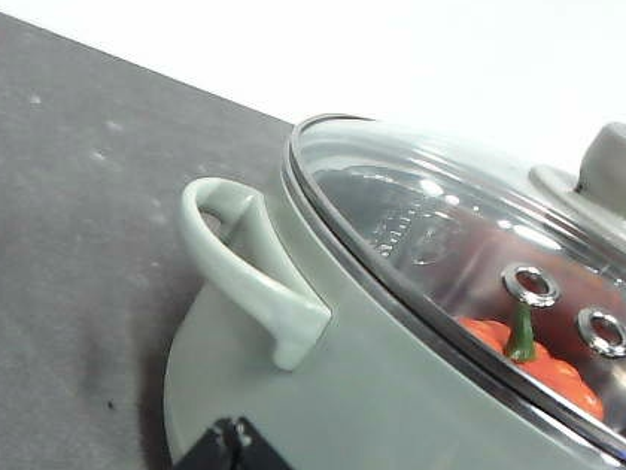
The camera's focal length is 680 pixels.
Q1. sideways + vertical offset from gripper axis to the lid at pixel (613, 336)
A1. Aligning the claw with the lid at pixel (613, 336) in the gripper frame takes 17 centimetres right and 5 centimetres down.

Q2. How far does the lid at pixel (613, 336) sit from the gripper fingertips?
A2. Measured from the fingertips, the lid at pixel (613, 336) is 23 centimetres away.

